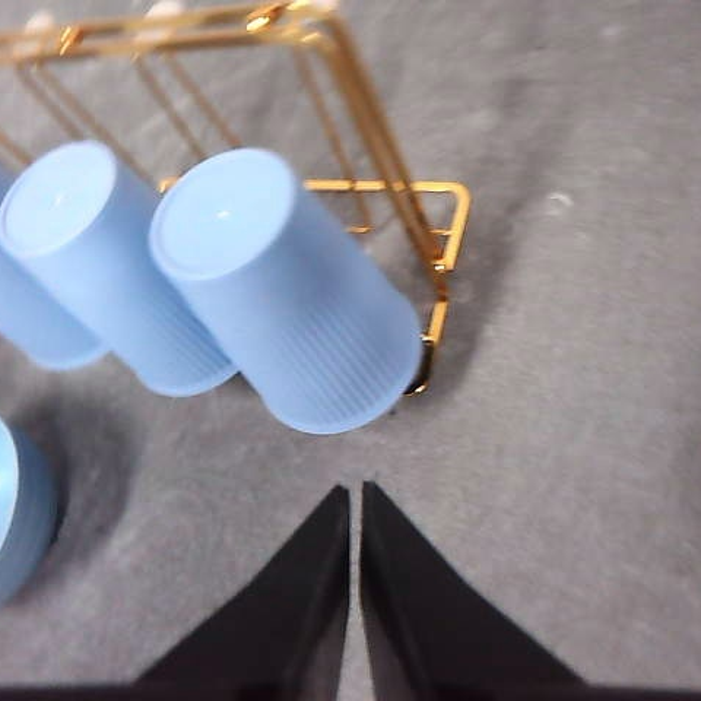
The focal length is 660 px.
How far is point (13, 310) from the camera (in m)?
0.32
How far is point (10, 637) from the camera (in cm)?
35.7
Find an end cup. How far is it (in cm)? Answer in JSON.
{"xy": [284, 292], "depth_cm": 22.3}
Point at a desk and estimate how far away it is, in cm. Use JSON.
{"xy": [633, 380], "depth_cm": 29.7}
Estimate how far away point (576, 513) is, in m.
0.28
